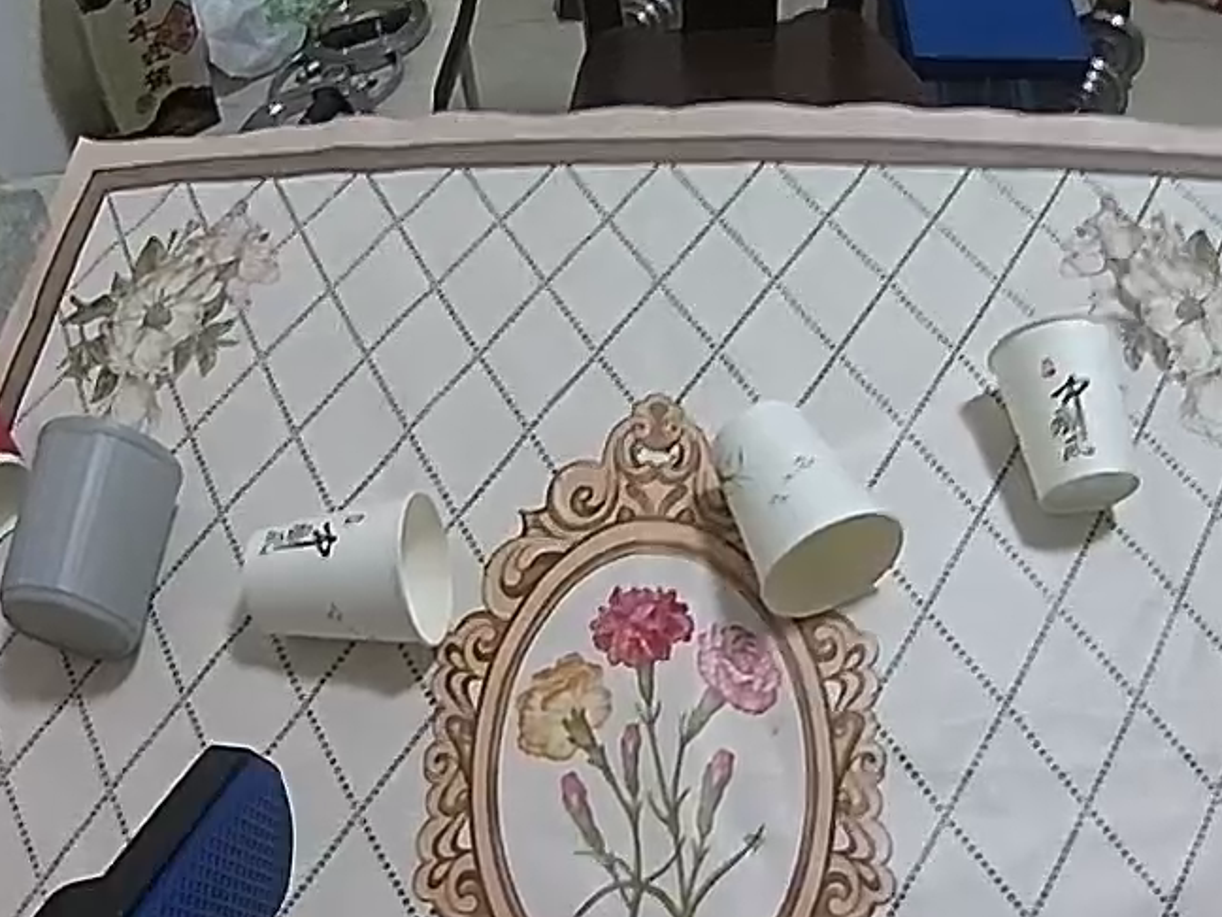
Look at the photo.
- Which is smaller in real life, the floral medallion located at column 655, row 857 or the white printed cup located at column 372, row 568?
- the white printed cup
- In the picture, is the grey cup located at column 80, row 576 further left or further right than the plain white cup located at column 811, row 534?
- left
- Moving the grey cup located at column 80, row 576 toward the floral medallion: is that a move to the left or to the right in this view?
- right
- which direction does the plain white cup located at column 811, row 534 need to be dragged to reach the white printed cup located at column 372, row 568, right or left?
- left
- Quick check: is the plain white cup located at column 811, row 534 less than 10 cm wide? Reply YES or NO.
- YES
